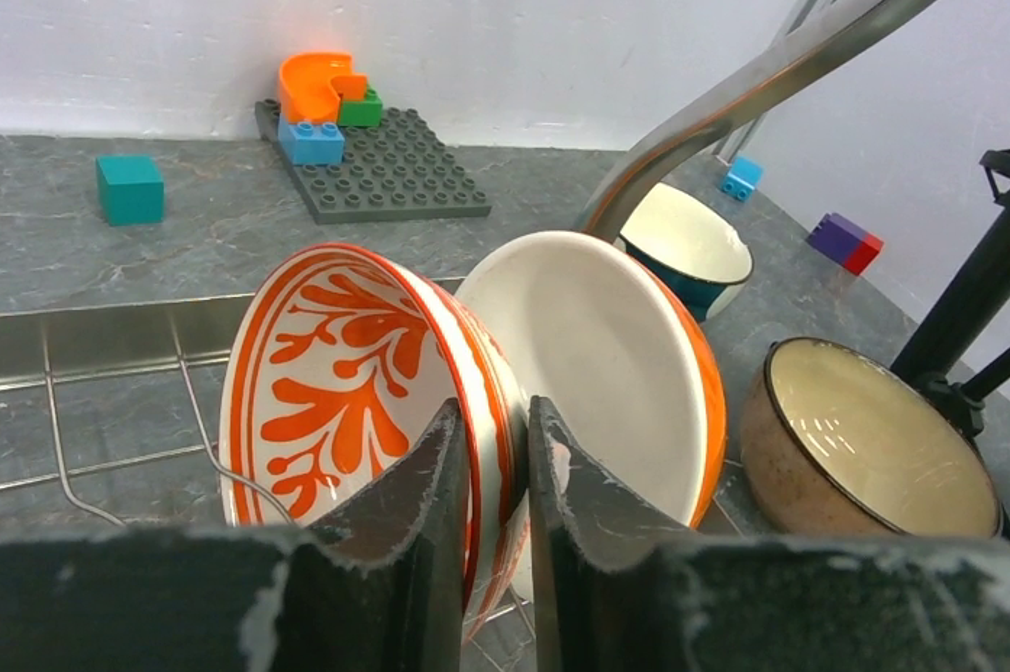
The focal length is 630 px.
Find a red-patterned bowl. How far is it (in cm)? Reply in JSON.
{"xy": [334, 377], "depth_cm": 18.6}
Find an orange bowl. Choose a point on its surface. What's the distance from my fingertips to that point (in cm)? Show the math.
Where the fingertips would meet: at (498, 413), depth ≈ 14.9 cm
Orange bowl: at (607, 364), depth ≈ 19.5 cm
Forward = object depth − fingertip depth = 19.5 − 14.9 = 4.6 cm
Right of the fingertips ≈ 3.3 cm
Down from the fingertips ≈ -0.9 cm
Total distance = √(forward² + right² + down²) = √(4.6² + 3.3² + (-0.9)²) = 5.7 cm
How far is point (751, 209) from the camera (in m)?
0.65
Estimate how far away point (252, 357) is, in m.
0.18
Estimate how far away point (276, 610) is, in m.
0.03
